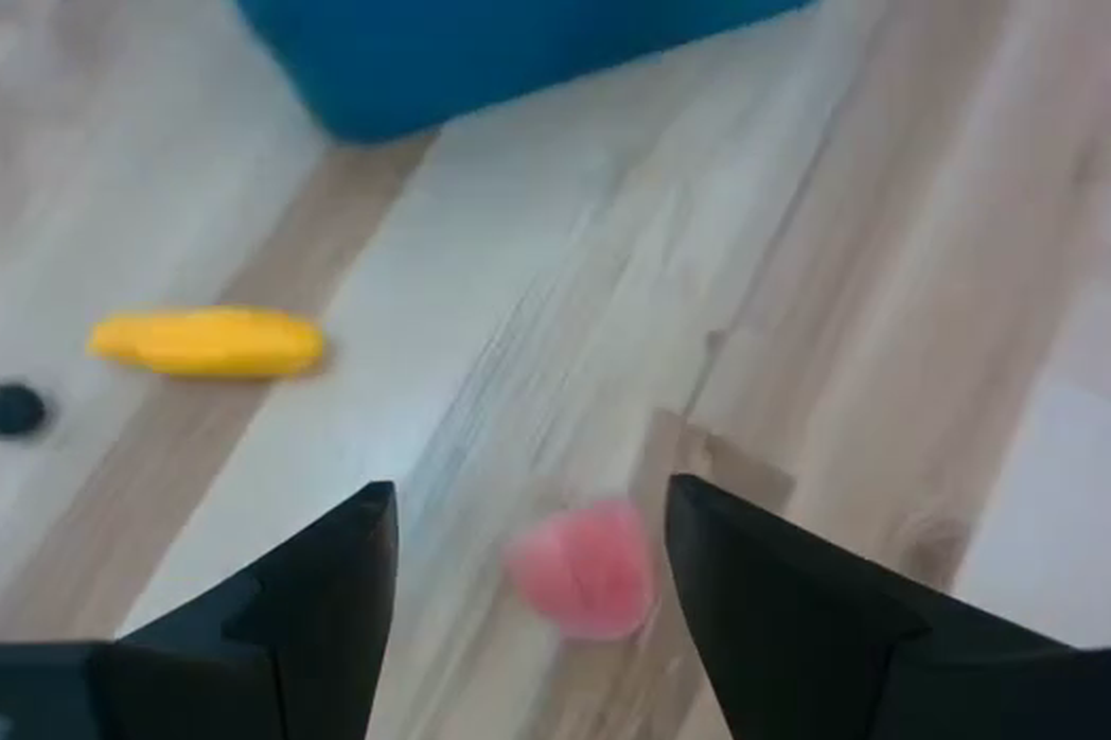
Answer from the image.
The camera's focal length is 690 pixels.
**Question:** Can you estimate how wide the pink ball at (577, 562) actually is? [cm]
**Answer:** 3.3 cm

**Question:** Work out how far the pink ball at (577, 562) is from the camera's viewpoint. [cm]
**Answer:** 17.0 cm

